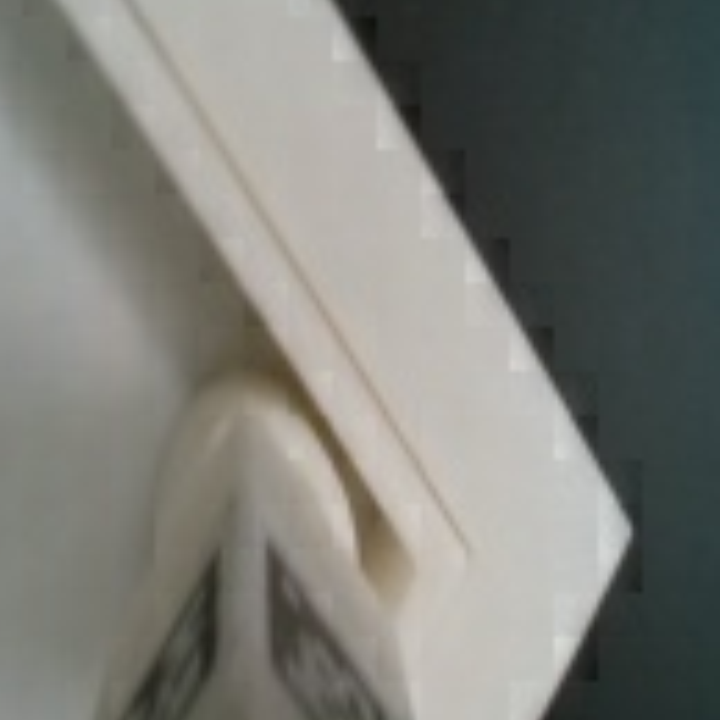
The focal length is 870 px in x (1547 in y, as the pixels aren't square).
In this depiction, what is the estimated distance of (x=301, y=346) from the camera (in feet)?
0.451

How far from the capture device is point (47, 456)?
15.6 cm

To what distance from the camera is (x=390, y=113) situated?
0.452 feet

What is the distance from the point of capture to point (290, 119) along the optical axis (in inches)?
5.30

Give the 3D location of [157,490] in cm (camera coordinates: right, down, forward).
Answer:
(-3.8, 1.4, 16.0)

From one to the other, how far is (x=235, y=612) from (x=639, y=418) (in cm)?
11.8

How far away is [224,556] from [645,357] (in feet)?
0.362

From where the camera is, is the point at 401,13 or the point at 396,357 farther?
the point at 401,13

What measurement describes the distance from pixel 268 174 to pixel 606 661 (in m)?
0.097

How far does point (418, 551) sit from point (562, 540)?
25 mm

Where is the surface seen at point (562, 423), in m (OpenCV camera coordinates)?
(0.033, 0.006, 0.148)

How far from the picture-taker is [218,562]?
0.100 meters

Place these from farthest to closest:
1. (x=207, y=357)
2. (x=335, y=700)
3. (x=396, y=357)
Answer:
(x=207, y=357) > (x=396, y=357) > (x=335, y=700)

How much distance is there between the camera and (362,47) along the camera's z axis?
16.5 cm

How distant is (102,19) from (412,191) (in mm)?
49

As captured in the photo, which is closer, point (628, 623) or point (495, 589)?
point (495, 589)

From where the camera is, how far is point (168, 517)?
0.152 m

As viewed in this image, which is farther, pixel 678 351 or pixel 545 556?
pixel 678 351

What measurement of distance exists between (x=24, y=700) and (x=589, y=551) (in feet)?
0.337

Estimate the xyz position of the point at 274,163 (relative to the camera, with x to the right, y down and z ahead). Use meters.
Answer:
(-0.013, -0.017, 0.134)

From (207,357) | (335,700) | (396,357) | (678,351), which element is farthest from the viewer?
(678,351)

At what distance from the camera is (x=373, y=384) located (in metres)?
0.140

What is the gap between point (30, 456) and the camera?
0.509ft
